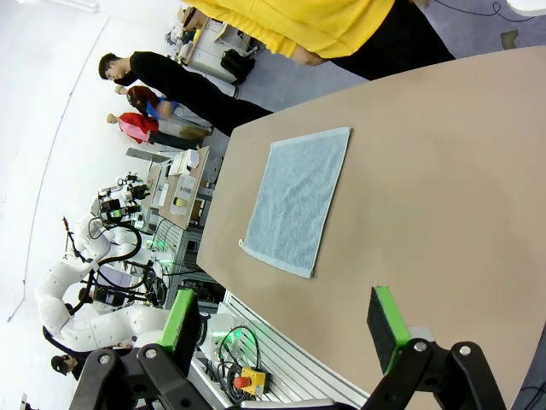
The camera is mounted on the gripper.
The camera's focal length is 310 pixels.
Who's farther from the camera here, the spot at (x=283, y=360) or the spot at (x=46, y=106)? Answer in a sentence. The spot at (x=46, y=106) is further away.
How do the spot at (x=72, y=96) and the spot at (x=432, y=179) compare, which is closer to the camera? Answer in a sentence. That would be the spot at (x=432, y=179).
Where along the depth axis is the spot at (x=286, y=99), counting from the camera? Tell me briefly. 2.93 meters from the camera.
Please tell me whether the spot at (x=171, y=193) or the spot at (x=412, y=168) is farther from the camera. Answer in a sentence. It's the spot at (x=171, y=193).
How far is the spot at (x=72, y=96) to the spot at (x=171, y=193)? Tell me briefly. Roughly 2.88 meters.
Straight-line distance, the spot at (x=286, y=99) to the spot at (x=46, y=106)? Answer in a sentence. That's roughly 3.51 meters.
